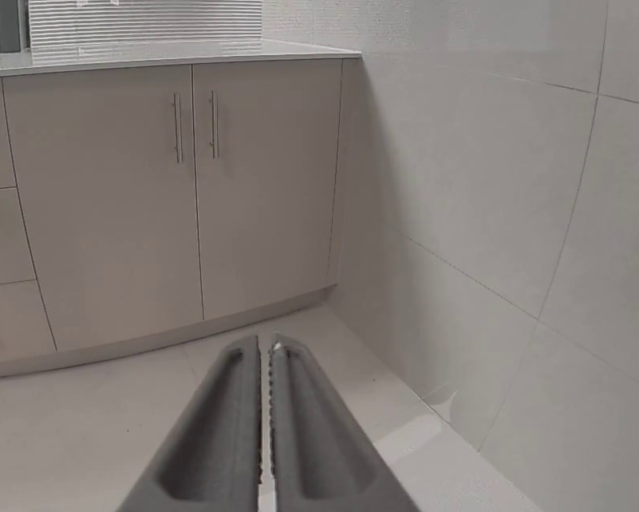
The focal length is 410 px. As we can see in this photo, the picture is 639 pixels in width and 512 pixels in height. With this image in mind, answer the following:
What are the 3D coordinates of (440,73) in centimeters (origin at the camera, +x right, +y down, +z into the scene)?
(24.0, -33.1, 72.0)

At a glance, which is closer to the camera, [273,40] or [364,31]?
[364,31]

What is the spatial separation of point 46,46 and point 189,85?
59.0 centimetres

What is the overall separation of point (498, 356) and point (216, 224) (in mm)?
663

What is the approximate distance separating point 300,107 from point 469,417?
80.1 centimetres

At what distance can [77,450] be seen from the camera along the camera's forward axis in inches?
32.47

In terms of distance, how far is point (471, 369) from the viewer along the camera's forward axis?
0.889 m

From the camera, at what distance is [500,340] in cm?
80.3

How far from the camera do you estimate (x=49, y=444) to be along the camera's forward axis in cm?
81.9

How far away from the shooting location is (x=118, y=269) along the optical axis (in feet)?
2.877

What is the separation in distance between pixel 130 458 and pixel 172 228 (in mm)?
521

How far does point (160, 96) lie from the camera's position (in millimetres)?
724

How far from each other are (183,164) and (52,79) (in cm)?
32.3

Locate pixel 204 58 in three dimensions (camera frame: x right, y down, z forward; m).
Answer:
(-0.224, -0.381, 0.722)

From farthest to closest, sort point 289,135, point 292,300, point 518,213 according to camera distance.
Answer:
1. point 292,300
2. point 289,135
3. point 518,213

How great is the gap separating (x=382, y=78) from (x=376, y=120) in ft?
0.329

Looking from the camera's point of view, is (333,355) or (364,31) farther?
(333,355)

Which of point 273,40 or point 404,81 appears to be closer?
point 404,81

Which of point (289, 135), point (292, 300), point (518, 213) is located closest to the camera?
point (518, 213)

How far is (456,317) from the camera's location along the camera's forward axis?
89.0 centimetres

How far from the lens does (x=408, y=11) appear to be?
72.5 centimetres

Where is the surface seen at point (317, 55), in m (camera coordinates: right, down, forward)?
(0.003, -0.441, 0.847)

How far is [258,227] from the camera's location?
1.013 metres
